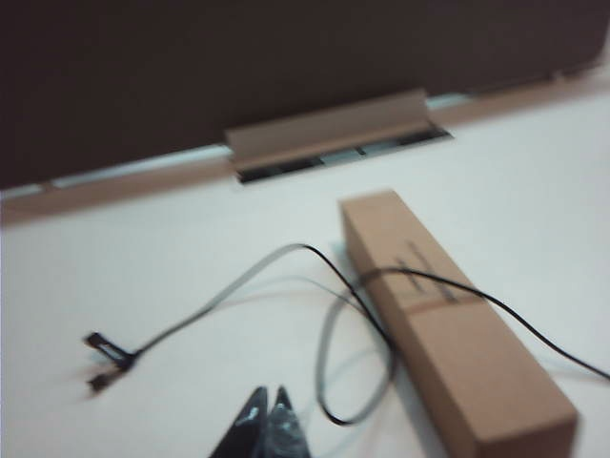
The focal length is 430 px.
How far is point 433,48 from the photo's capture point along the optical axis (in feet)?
2.600

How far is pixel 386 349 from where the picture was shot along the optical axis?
0.390m

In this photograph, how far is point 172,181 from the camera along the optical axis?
74.0 cm

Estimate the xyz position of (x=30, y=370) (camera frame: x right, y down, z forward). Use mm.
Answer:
(-273, 136, 419)

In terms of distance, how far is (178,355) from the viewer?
413 millimetres

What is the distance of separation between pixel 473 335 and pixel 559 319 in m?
0.142

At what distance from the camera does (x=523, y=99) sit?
2.817ft

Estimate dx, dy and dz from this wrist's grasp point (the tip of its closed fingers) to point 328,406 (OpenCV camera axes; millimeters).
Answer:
(21, 104, 254)

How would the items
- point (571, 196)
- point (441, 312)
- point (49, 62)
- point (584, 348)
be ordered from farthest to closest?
point (49, 62) > point (571, 196) > point (584, 348) > point (441, 312)

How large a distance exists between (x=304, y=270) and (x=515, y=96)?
64.9 cm

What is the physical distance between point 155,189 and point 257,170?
0.171 meters

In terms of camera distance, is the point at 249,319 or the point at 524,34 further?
the point at 524,34

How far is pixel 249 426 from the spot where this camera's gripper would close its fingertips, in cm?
1.3

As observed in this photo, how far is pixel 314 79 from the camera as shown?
76.6 cm

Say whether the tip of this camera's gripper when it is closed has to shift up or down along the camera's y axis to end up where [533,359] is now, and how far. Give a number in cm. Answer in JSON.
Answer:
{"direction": "down", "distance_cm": 4.7}

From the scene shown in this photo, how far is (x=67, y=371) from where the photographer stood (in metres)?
0.412

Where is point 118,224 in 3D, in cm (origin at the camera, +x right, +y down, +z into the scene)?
(-28.4, -0.8, 63.6)

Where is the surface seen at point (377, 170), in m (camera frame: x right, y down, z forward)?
(0.103, -0.095, 0.684)

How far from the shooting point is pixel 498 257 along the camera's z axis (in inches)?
18.78

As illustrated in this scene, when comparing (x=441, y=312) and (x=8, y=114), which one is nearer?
(x=441, y=312)

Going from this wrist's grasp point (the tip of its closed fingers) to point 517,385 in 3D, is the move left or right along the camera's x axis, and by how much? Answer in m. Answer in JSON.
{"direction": "right", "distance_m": 0.137}

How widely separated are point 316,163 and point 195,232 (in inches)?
9.64

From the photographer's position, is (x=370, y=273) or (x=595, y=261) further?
(x=595, y=261)

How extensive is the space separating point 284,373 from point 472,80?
717mm

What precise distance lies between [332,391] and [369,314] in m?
0.089

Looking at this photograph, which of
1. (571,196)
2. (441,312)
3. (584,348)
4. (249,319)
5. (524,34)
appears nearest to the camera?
(441,312)

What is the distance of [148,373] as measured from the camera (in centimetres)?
39.9
